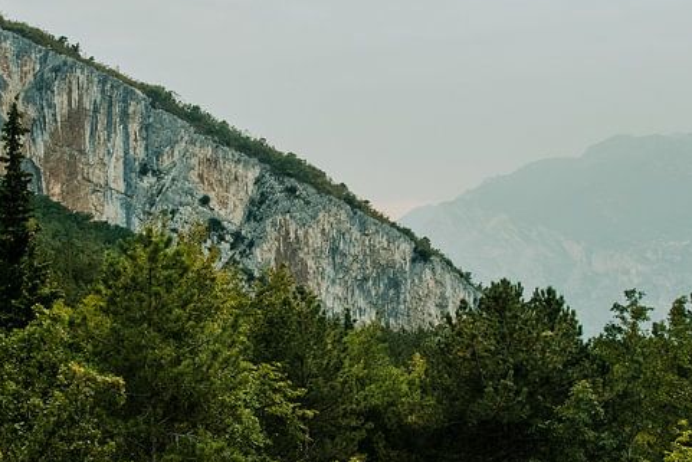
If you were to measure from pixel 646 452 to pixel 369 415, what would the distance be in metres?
11.6

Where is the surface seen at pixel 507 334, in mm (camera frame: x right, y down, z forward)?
(4210, 2725, 18562)

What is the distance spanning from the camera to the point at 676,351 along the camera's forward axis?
22.1 metres

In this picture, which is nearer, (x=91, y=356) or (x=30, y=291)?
(x=91, y=356)

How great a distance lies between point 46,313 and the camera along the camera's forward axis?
13.0 m

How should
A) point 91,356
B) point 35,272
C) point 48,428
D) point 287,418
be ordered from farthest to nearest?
1. point 35,272
2. point 287,418
3. point 91,356
4. point 48,428

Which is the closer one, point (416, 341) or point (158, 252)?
point (158, 252)

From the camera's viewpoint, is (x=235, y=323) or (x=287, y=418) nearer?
(x=235, y=323)

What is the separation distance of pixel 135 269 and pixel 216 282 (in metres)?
1.98

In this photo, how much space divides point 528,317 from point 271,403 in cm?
749

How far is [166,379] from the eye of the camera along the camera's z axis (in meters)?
13.1

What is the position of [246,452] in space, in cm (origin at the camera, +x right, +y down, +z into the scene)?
(-230, 510, 1595)

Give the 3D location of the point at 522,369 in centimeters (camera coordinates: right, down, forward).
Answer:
(453, 356, 1822)

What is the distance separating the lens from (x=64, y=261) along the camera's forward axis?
159 feet

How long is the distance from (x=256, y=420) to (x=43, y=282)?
1356cm

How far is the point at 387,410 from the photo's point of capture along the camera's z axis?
26962mm

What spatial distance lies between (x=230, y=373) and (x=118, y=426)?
94.7 inches

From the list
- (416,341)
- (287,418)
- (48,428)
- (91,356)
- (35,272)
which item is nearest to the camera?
(48,428)

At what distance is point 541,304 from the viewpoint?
23088mm

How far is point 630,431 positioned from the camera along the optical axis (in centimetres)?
1987

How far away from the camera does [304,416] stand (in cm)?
2273

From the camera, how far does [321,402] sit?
2329 centimetres

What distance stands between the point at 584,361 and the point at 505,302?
2.88 metres
